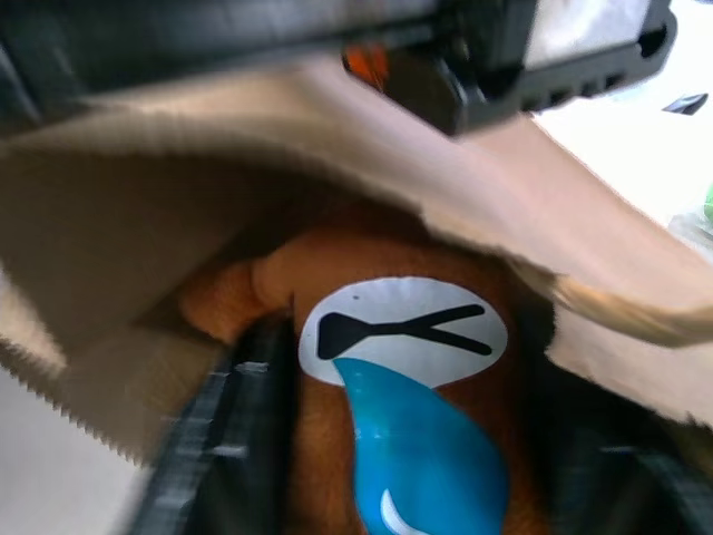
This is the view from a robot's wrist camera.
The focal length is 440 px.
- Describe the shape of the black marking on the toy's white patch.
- It is shaped like a sideways Y with a thick, rounded triangular end.
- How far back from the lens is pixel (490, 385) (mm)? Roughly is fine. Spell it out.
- Seventy-one millimetres.
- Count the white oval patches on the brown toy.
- One
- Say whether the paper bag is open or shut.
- Open
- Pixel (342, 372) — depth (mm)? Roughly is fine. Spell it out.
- Seventy-five millimetres.
